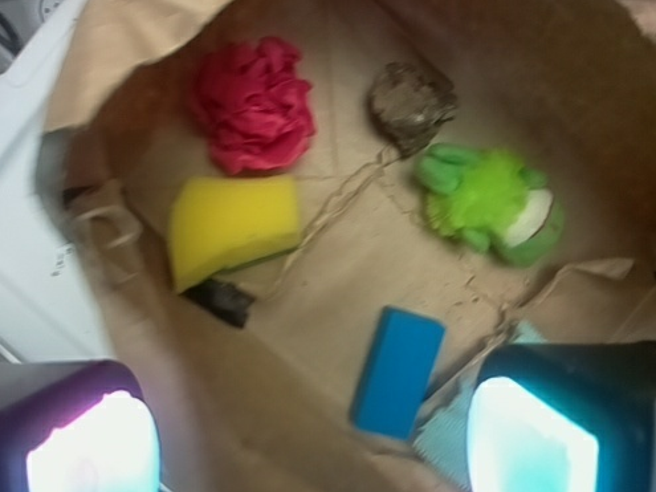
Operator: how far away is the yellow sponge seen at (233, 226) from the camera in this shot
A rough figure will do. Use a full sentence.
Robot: From where the picture was taken, the yellow sponge seen at (233, 226) is about 18 cm away.
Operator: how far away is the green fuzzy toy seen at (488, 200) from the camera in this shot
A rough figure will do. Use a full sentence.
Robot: From where the picture was taken, the green fuzzy toy seen at (488, 200) is about 19 cm away.
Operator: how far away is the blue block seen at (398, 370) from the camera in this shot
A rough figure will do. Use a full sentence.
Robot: From where the picture was taken, the blue block seen at (398, 370) is about 22 cm away.
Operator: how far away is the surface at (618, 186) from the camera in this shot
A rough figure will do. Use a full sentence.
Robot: From where the picture was taken, the surface at (618, 186) is about 21 cm away.
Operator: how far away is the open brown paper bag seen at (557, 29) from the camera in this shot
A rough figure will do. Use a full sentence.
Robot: From where the picture was taken, the open brown paper bag seen at (557, 29) is about 17 cm away.
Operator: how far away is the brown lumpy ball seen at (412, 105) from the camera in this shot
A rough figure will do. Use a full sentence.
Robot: From where the picture was taken, the brown lumpy ball seen at (412, 105) is about 18 cm away.
